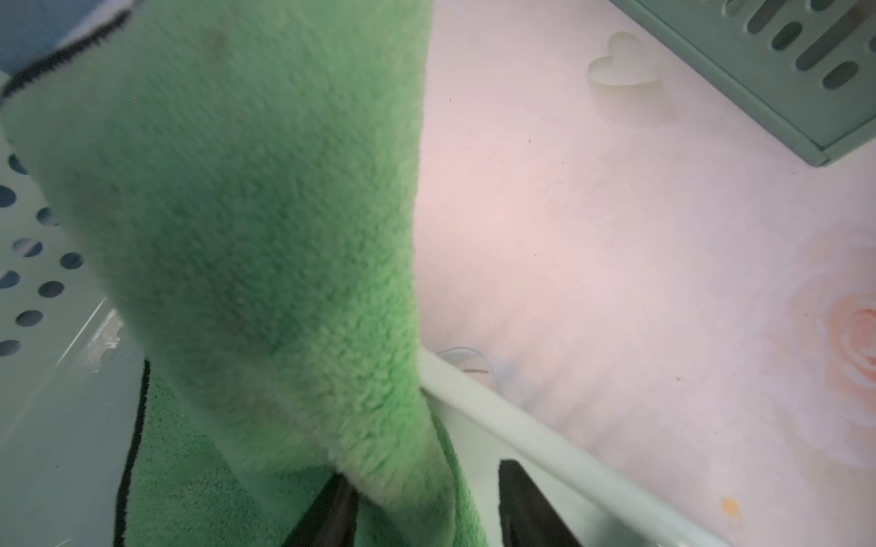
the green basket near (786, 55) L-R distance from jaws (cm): right by 13.1
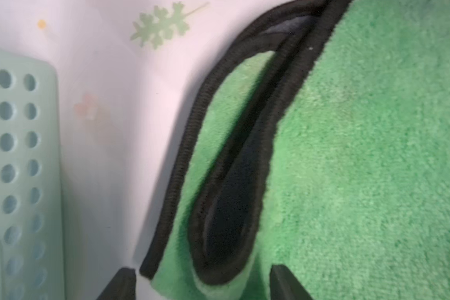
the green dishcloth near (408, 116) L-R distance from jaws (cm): right by 8.3
